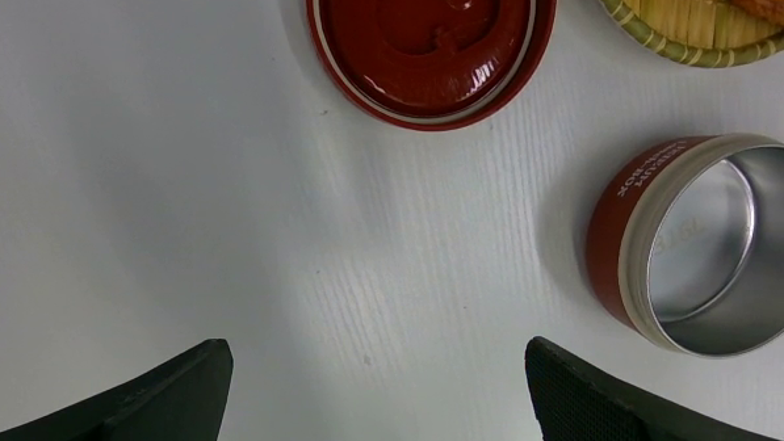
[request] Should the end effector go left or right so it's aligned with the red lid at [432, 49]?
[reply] right
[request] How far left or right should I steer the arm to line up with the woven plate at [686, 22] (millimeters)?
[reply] 155 mm to the right
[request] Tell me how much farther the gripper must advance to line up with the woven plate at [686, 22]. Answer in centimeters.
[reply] 18.4 cm
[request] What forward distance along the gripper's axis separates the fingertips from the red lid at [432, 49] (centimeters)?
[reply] 16.6 cm
